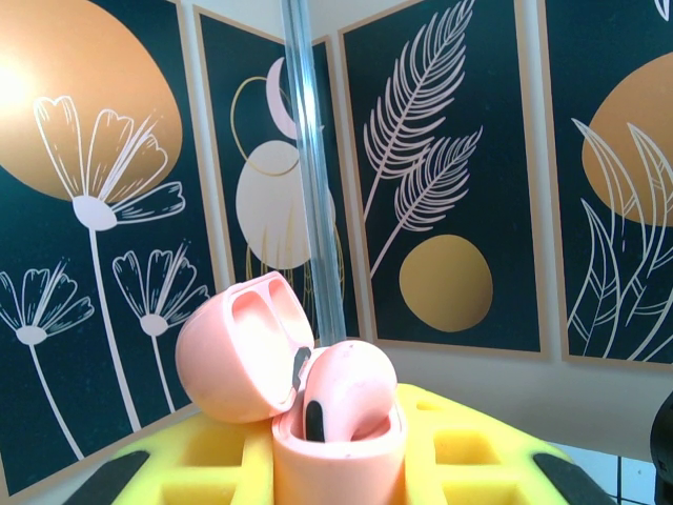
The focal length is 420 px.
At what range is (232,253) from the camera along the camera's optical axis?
712mm

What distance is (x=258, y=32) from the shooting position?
0.79 meters

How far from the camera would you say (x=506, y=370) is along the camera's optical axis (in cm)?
71.7

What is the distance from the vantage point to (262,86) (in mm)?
786

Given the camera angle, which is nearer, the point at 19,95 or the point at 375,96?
the point at 19,95

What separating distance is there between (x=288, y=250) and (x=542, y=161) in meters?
0.47

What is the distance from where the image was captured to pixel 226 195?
706mm

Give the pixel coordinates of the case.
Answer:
(339,453)

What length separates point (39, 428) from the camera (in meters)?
0.47

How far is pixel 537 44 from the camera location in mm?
619

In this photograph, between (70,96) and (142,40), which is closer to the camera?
(70,96)

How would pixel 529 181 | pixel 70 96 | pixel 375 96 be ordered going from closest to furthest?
pixel 70 96 < pixel 529 181 < pixel 375 96

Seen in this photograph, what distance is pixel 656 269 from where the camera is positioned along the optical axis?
0.58m

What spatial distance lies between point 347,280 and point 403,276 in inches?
5.15

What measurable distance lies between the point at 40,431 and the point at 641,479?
0.73 meters

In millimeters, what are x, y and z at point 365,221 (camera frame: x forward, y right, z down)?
(836, 62, -67)

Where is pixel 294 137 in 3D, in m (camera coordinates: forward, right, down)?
(0.858, -0.081, -0.242)

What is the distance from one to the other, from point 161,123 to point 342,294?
1.580 feet
